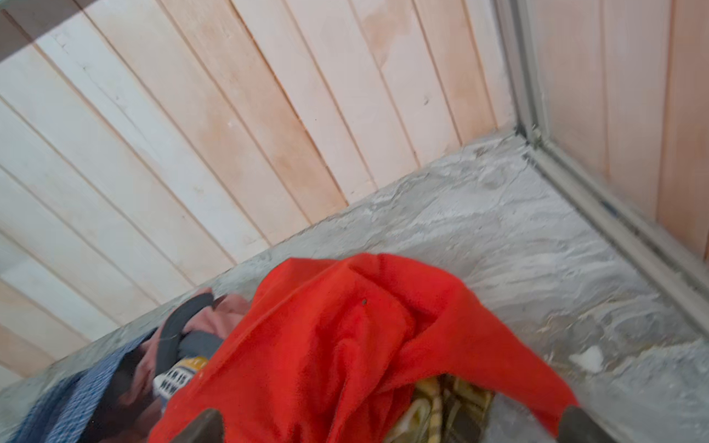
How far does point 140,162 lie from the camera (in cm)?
50.7

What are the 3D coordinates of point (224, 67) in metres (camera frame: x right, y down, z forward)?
(-0.152, -0.173, 0.454)

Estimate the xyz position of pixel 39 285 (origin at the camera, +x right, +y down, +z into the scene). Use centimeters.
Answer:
(-46.2, 8.8, 59.2)

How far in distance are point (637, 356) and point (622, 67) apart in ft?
0.751

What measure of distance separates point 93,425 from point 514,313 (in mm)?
335

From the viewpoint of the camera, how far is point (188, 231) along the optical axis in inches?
22.21

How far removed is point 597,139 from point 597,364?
25.0cm

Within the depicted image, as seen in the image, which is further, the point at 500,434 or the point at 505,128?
the point at 505,128

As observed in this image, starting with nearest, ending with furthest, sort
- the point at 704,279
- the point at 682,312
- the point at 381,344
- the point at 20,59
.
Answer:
the point at 381,344 → the point at 682,312 → the point at 704,279 → the point at 20,59

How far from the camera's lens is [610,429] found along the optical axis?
0.219 meters

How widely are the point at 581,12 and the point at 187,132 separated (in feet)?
1.515

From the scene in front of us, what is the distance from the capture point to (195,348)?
31.4 cm

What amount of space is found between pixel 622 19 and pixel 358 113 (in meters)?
0.303

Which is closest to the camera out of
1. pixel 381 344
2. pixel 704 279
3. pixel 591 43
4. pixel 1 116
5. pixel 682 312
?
pixel 381 344

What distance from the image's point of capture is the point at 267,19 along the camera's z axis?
43.0 centimetres

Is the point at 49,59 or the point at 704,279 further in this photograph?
the point at 49,59

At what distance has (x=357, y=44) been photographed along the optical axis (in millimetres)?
449

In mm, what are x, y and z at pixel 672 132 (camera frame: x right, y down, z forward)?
(261, -68, 275)

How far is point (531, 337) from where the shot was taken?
0.921 ft

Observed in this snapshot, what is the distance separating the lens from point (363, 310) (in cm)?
21.7

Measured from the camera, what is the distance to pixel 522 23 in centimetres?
41.2

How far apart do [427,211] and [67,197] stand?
1.551ft

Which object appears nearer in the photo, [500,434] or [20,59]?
[500,434]
